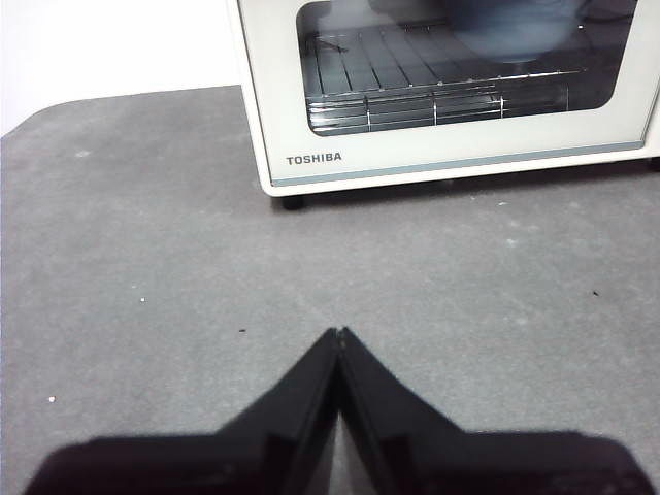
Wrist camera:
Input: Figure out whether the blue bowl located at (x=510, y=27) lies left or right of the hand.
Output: right
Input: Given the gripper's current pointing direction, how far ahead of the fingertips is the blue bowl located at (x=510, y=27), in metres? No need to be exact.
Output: 0.23
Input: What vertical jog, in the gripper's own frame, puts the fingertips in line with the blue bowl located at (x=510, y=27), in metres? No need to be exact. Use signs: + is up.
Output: 0.10
